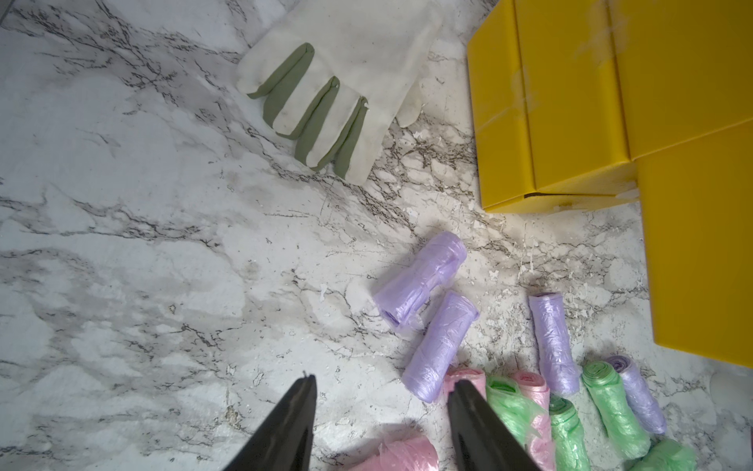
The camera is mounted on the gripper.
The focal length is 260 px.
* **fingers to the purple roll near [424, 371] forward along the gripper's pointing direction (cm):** 10.3
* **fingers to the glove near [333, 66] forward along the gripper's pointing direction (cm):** 24.9
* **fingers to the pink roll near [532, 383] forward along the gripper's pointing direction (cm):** 12.7
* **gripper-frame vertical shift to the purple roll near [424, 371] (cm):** down: 12.2
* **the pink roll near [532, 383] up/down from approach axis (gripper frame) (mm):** down: 170
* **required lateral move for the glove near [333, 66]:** left
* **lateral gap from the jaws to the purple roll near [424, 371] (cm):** right: 4.1
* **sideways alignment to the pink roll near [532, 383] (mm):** right: 164
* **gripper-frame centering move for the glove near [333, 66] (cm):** left: 4.7, up: 11.5
